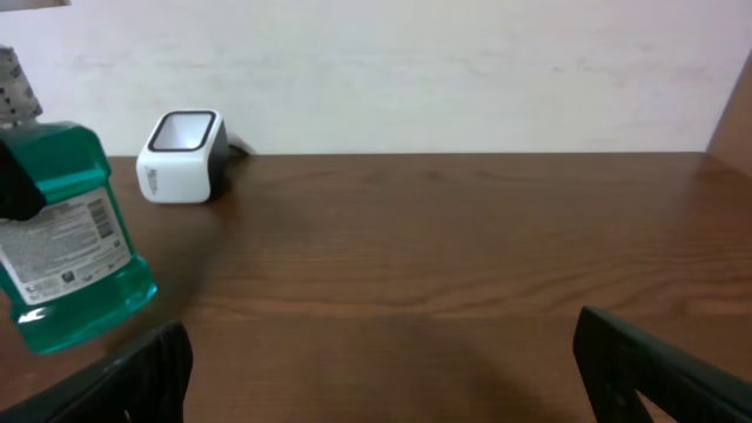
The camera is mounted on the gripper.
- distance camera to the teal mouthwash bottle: 0.22 metres
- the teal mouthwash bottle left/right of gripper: Left
